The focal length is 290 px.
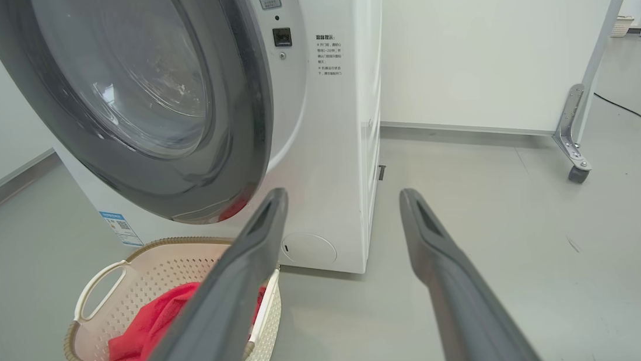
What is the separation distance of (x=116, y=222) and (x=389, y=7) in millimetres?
856

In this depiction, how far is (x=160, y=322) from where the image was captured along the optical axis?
40.6cm

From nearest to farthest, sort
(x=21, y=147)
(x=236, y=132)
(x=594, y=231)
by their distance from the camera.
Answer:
(x=236, y=132) < (x=594, y=231) < (x=21, y=147)

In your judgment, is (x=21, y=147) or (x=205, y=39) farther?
(x=21, y=147)

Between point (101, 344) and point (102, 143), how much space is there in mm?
303

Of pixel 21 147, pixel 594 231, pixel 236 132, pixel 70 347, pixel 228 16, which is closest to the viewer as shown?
pixel 228 16

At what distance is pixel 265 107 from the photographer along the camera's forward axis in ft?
0.866

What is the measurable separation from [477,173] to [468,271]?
0.871 meters

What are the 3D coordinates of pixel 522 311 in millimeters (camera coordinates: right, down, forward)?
(364, 237, 503)

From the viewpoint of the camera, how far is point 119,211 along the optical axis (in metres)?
0.603

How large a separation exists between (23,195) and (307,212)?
1033 millimetres

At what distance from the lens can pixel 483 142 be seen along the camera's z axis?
0.961 metres

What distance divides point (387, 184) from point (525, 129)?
0.489m

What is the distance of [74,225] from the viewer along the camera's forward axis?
2.597 ft

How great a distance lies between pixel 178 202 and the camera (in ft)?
1.427

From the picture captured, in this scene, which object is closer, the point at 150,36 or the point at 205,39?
the point at 205,39

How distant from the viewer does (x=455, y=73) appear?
82.1 centimetres

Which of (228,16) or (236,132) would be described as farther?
(236,132)

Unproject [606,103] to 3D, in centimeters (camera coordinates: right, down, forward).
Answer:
(121.7, -32.5, 112.0)

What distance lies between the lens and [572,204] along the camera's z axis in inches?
27.46

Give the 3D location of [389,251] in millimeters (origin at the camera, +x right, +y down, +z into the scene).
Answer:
(154, 157, 635)

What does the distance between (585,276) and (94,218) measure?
3.902ft

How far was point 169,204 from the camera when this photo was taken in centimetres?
44.2
